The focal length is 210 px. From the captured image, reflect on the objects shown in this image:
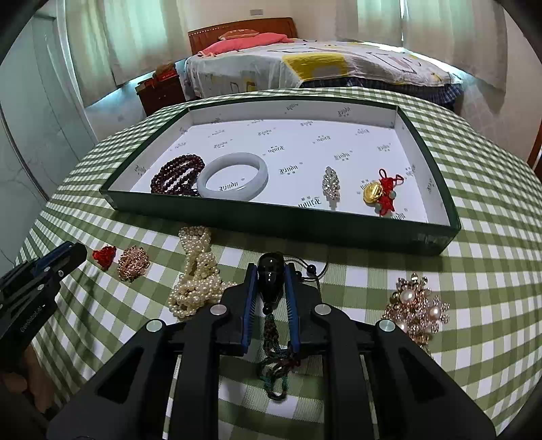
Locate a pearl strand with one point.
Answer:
(198, 274)

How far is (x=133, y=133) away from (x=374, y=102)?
0.51 meters

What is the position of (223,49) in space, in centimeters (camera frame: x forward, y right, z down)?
(147.3, -45.8, -161.9)

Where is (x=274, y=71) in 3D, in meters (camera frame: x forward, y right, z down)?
(0.486, 0.008, -0.414)

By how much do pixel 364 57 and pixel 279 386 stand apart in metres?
0.90

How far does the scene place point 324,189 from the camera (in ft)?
0.56

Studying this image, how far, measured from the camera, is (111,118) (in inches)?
66.98

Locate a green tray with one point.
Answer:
(271,220)

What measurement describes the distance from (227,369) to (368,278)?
0.10 metres

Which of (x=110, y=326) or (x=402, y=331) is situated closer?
(x=402, y=331)

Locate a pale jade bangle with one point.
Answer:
[234, 176]

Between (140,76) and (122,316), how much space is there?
2.56 m

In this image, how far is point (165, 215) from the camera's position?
171 mm

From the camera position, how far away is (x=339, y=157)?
0.20 m

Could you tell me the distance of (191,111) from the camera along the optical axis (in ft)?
1.00

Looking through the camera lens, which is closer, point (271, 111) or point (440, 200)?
point (440, 200)

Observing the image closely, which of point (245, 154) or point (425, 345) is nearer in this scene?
point (425, 345)

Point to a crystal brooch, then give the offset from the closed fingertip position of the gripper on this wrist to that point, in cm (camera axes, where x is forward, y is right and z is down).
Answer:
[331,184], offset (3.8, 4.9, -6.4)

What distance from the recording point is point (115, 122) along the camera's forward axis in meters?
1.77

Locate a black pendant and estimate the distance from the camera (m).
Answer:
(271,274), 0.114 m

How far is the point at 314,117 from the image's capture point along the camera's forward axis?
0.27 meters

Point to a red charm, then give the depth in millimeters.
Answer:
[105,256], 147 millimeters

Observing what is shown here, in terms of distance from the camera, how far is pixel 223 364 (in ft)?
0.32
